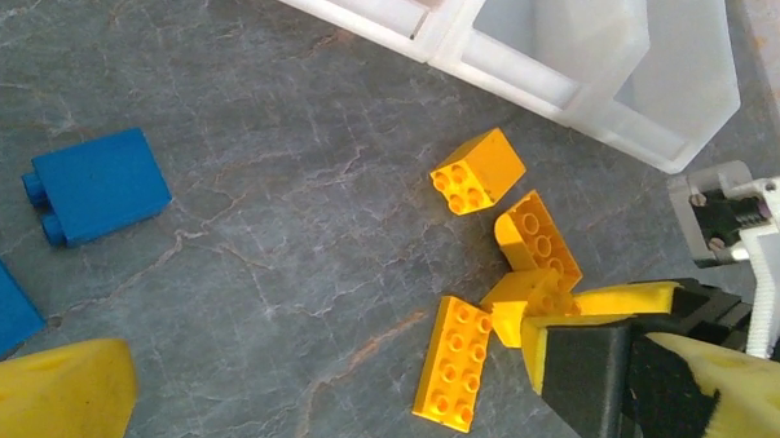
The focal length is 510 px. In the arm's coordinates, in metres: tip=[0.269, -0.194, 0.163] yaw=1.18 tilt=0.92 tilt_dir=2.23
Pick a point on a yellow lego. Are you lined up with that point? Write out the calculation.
Yellow lego: pixel (477, 173)
Where the gripper would land if lowered vertically: (189, 350)
Error right in the picture ≈ 0.138 m
Error up in the picture ≈ 0.090 m
Picture right, in the arm's axes = (cos(yaw), sin(yaw)) = (cos(1.18), sin(1.18)) = (0.381, 0.925)
Picture up, in the arm's axes = (-sin(yaw), cos(yaw)) = (-0.925, 0.381)
Move = error right × picture right + error up × picture up = 0.138 × (0.381, 0.925) + 0.090 × (-0.925, 0.381) = (-0.031, 0.162) m
Goal = tip + move = (0.269, -0.194) + (-0.031, 0.162) = (0.238, -0.032) m
Distance to move = √((-0.031)² + 0.162²) = 0.165 m
Lined up (within 0.02 m)? 0.165 ≥ 0.02, so no
